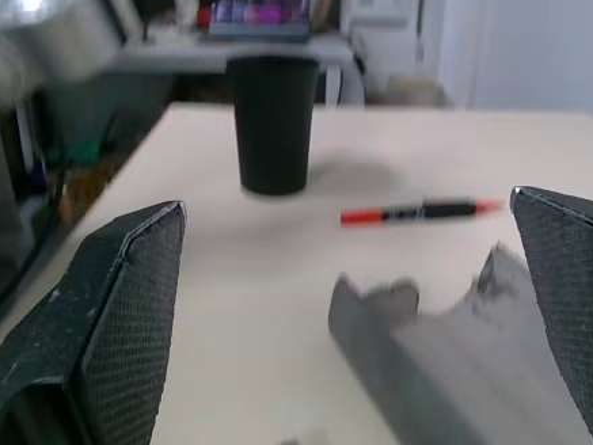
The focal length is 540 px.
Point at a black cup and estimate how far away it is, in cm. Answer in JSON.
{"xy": [280, 160], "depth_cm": 44.7}
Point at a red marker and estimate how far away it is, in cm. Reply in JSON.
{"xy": [457, 208], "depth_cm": 42.5}
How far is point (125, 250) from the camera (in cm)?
7.3
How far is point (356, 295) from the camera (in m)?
0.262
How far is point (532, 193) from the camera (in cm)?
9.1
